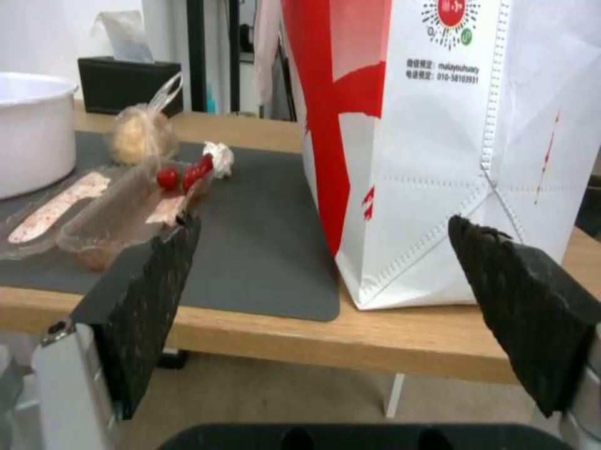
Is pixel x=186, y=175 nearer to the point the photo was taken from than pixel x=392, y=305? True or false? False.
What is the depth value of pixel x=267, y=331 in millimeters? 256
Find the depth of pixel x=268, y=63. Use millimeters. 295
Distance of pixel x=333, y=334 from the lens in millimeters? 259
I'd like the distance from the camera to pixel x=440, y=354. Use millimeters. 255
